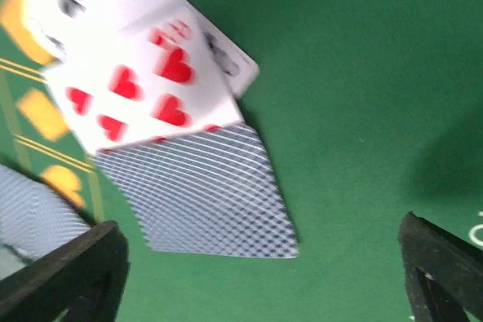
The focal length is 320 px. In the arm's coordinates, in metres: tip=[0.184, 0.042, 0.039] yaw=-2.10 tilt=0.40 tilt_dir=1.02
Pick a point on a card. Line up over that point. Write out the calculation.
Card: at (155, 85)
Where the gripper would land: (293, 185)
Offset right in the picture: about -0.051 m
Offset up in the picture: about 0.036 m
Picture right, in the arm's axes = (cos(yaw), sin(yaw)) = (cos(-2.10), sin(-2.10)) = (-0.505, -0.863)
Picture up, in the arm's axes = (-sin(yaw), cos(yaw)) = (0.863, -0.505)
Move = offset right * picture right + offset up * picture up = -0.051 * (-0.505, -0.863) + 0.036 * (0.863, -0.505) = (0.057, 0.026) m
New position = tip + move = (0.184, 0.042) + (0.057, 0.026) = (0.241, 0.068) m
Distance to move = sqrt(0.057^2 + 0.026^2) = 0.063 m
Already lined up (within 0.02 m)? 0.063 >= 0.02, so no
